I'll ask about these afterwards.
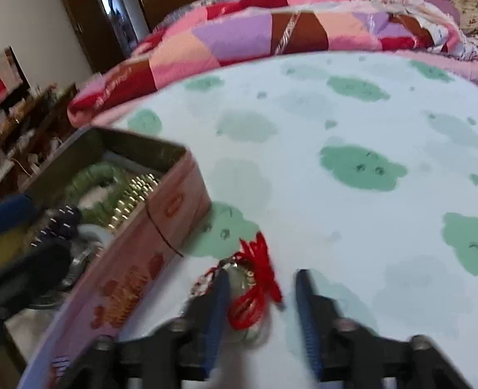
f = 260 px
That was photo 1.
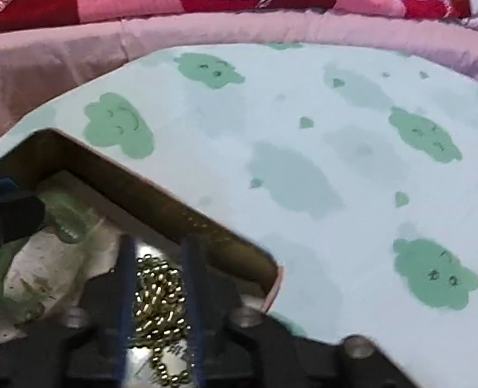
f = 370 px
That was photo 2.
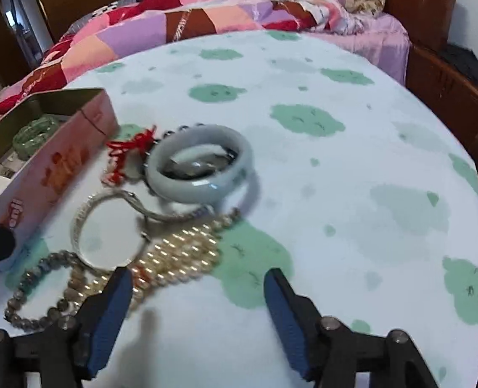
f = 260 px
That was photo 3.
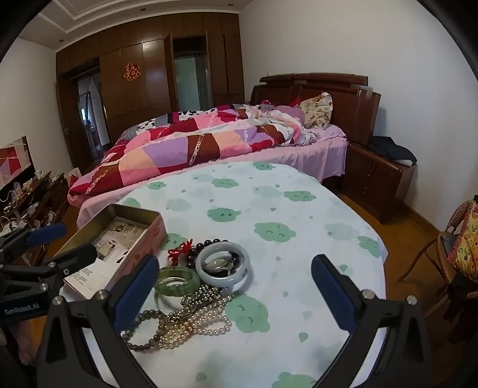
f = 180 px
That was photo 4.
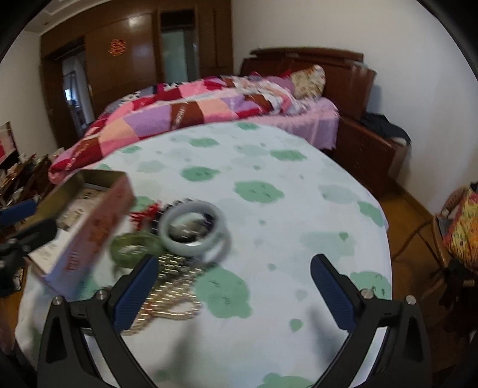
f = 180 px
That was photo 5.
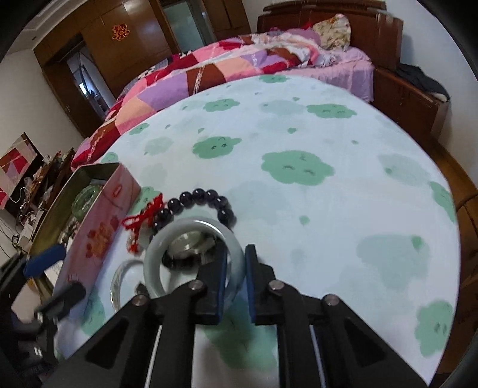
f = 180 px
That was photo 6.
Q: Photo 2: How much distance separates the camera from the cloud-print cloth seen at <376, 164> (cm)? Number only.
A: 25.3
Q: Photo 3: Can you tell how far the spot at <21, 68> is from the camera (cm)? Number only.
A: 241.8
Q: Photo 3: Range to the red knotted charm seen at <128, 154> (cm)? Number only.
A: 19.8
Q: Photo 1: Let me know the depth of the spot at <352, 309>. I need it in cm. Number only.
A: 11.1
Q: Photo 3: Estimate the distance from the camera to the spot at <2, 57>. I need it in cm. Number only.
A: 192.8
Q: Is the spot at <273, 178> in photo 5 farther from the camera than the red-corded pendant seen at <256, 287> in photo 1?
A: Yep.
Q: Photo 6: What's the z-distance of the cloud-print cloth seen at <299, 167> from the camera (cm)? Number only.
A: 16.6
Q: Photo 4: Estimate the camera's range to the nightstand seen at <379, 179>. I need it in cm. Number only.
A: 98.9
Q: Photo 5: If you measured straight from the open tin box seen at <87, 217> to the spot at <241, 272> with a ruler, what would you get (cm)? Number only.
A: 18.9
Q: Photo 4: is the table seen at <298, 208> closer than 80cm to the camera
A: Yep.
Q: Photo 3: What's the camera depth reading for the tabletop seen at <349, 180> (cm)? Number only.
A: 17.8
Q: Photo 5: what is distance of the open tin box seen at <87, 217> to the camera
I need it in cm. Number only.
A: 16.6
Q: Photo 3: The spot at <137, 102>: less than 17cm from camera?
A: Nope.
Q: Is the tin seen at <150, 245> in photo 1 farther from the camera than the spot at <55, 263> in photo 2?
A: Nope.
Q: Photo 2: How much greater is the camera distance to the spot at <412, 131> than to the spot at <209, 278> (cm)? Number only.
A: 17.5
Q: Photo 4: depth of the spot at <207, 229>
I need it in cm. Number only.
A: 32.9
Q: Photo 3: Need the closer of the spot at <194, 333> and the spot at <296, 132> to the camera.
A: spot at <194, 333>
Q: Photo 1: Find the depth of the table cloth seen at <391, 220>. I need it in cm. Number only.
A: 13.7
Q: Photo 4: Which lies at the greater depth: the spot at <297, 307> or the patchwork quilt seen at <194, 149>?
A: patchwork quilt seen at <194, 149>
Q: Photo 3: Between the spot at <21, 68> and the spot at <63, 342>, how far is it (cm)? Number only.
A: 429.7
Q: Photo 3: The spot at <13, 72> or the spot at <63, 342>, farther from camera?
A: spot at <13, 72>
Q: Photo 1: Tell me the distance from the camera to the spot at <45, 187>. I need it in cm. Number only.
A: 19.3
